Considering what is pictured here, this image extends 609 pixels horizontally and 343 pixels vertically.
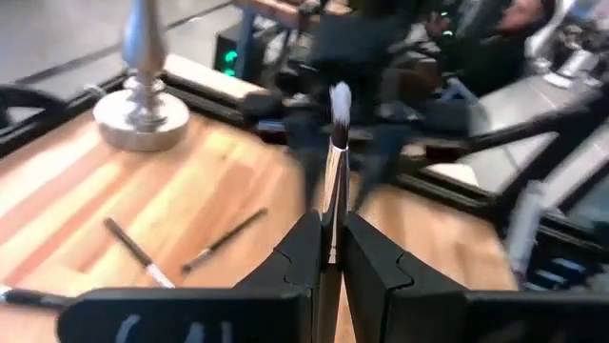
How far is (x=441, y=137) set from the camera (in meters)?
0.22

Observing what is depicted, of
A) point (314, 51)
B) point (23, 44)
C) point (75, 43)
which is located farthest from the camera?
point (75, 43)

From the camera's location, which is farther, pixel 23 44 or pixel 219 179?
pixel 23 44

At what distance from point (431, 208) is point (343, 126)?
0.51m

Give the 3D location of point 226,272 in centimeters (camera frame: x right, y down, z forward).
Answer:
(-9.1, 11.2, 35.2)

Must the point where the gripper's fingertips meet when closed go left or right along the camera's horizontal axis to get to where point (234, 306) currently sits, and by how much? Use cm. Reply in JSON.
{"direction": "left", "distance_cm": 1.8}

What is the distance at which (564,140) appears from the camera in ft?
1.53

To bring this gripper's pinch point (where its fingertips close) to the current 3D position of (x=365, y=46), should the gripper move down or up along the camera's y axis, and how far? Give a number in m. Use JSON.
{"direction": "up", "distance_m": 0.101}

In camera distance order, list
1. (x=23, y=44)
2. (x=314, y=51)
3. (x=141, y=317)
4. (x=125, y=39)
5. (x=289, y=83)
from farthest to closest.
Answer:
(x=23, y=44), (x=125, y=39), (x=289, y=83), (x=314, y=51), (x=141, y=317)

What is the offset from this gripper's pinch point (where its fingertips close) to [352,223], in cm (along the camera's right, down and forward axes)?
(0.4, -0.4, -1.6)

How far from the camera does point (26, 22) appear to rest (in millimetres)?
2232

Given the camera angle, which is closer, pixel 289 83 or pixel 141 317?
pixel 141 317

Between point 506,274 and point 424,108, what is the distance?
406 millimetres

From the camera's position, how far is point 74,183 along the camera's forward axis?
0.38m

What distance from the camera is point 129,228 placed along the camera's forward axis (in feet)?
1.17

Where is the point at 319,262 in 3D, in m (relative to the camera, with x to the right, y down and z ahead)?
(0.003, 0.022, 0.076)

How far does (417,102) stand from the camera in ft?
0.74

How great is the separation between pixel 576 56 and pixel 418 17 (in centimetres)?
609.6

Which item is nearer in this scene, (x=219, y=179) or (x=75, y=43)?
(x=219, y=179)

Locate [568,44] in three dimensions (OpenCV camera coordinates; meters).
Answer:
(3.872, -1.911, 4.509)

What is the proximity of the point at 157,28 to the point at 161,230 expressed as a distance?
10.12 inches

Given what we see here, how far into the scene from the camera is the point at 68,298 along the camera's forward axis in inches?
11.06

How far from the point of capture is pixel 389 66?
0.21m

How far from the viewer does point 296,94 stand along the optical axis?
0.26 m

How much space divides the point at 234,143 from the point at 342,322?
0.33 m

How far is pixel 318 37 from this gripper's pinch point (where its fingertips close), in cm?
14.7

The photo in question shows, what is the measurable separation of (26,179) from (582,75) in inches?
251.32
